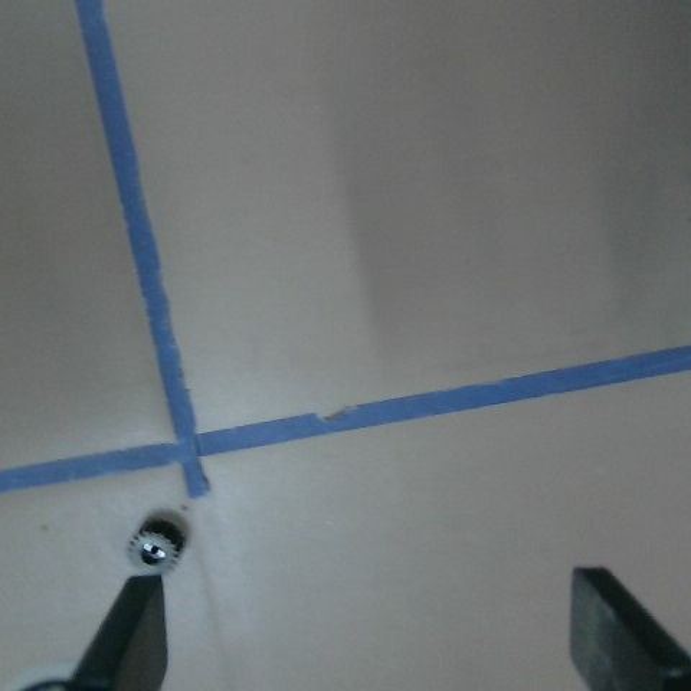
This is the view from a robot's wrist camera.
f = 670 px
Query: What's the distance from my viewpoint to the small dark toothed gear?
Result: It's about 0.289 metres away.
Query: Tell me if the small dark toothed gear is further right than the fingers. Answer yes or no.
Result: No
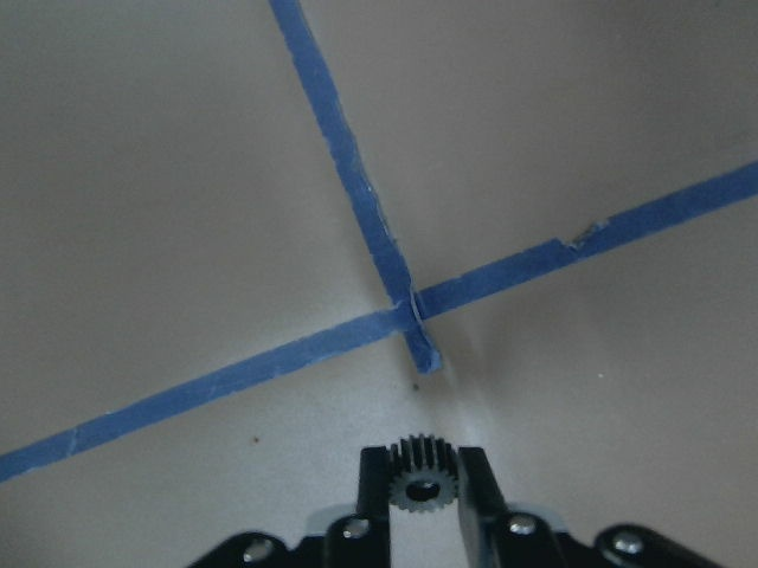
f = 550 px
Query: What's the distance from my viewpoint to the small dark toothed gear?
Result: It's about 0.150 metres away.
